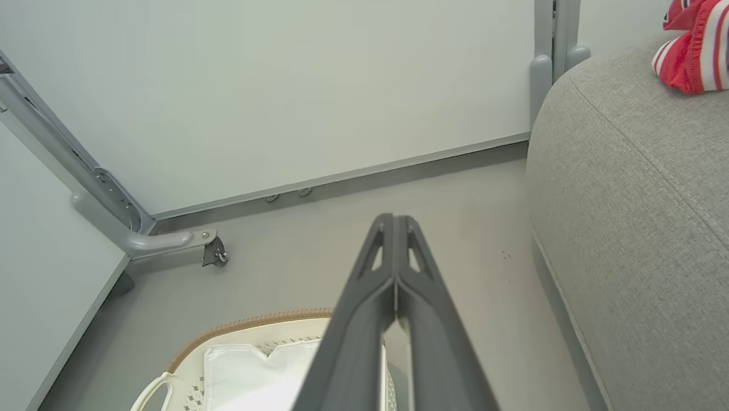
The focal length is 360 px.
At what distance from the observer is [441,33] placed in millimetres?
622

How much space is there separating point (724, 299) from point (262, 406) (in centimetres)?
52.1

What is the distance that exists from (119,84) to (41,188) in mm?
242

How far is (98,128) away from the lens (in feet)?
2.544

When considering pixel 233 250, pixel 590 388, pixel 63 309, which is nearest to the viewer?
pixel 590 388

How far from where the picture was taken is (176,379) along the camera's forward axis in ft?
1.580

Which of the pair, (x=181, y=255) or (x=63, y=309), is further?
(x=181, y=255)

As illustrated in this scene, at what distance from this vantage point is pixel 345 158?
801 mm

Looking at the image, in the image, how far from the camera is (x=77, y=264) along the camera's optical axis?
0.719 metres

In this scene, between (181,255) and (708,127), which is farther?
(181,255)

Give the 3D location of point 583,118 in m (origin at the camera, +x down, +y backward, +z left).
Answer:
(-0.087, -0.343, -0.220)

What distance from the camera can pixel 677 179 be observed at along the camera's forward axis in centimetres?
24.0

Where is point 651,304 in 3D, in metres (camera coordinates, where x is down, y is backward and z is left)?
(0.070, -0.241, -0.203)

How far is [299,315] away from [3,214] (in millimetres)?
553

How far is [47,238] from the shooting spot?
0.672 m

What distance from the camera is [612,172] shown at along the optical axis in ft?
0.955

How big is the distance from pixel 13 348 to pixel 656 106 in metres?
0.929

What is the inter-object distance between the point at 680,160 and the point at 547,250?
225mm

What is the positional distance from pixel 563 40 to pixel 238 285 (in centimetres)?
80.0

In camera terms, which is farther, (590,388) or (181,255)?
(181,255)

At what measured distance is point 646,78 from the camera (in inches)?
12.20

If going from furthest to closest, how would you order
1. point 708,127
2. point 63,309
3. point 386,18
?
point 63,309 > point 386,18 > point 708,127

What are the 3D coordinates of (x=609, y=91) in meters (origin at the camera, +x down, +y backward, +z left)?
(-0.111, -0.330, -0.239)
